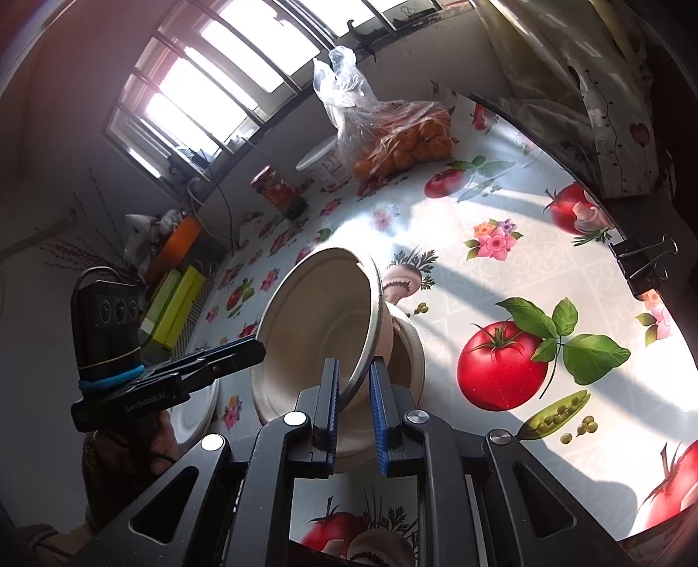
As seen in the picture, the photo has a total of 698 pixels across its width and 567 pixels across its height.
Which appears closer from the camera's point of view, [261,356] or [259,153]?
[261,356]

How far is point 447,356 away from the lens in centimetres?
19.8

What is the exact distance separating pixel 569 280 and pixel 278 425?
0.707 ft

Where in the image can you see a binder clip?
(641, 262)

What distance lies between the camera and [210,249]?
883mm

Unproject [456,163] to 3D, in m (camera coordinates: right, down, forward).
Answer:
(0.156, -0.194, 0.333)

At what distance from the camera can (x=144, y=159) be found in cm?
66.4

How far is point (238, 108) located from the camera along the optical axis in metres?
0.568

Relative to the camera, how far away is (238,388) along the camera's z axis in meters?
0.367

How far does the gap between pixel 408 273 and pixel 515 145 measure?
9.07 inches

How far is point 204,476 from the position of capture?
0.167 ft

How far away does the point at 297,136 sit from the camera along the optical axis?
0.613m

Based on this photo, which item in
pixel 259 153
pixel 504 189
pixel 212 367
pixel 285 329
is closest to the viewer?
pixel 212 367

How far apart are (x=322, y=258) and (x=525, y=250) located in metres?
0.175

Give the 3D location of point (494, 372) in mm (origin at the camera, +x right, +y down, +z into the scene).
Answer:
(104, 54, 166)

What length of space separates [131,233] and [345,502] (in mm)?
1063

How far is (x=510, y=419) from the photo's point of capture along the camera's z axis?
139 mm

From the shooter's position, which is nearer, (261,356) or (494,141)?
(261,356)
